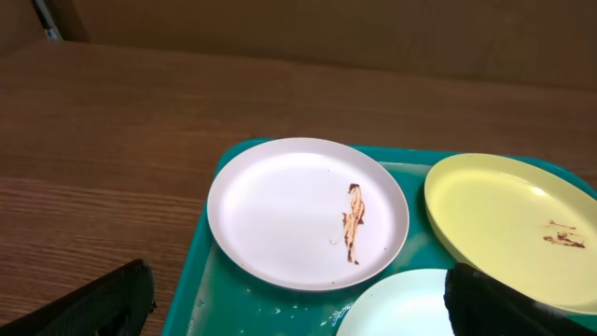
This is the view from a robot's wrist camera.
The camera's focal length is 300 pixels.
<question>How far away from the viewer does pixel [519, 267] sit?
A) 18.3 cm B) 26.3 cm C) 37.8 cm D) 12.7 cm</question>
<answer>B</answer>
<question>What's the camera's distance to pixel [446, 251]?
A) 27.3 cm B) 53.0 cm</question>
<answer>A</answer>
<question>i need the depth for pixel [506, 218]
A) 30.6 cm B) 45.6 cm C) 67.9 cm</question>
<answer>A</answer>
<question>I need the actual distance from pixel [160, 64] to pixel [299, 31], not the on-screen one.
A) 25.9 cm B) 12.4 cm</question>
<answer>A</answer>
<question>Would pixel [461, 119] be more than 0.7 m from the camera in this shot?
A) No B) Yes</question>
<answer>A</answer>
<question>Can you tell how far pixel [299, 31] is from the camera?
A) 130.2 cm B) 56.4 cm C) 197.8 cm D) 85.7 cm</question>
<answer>B</answer>
